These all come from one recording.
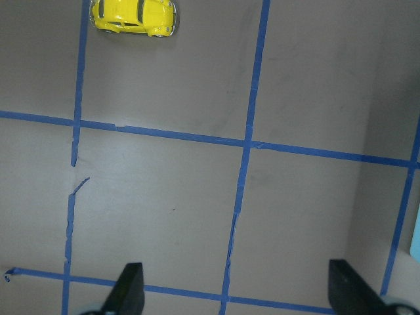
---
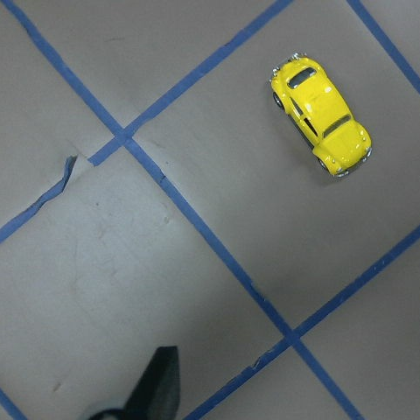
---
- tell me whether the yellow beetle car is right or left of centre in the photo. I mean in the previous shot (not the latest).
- left
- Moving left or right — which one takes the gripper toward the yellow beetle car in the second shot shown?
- right
